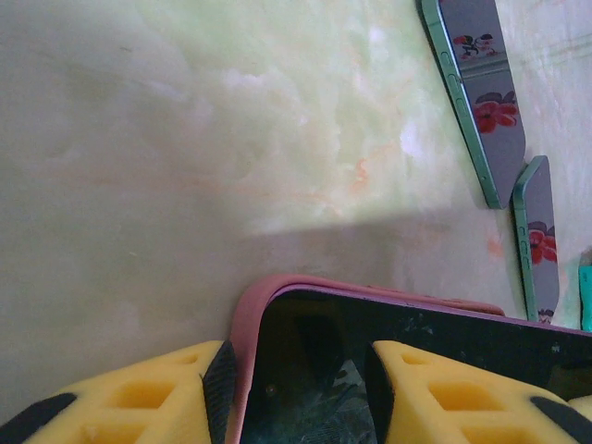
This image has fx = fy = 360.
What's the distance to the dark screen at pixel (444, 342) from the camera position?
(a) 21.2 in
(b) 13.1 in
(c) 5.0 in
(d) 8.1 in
c
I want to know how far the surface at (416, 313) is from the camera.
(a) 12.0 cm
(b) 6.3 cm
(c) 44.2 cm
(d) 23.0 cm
a
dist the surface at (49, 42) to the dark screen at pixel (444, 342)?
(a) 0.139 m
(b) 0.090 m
a
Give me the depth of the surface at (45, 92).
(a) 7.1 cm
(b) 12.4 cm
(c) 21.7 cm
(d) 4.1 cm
a
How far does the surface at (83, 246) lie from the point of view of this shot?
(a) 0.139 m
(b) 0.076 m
b
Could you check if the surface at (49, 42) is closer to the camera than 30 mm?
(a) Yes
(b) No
b
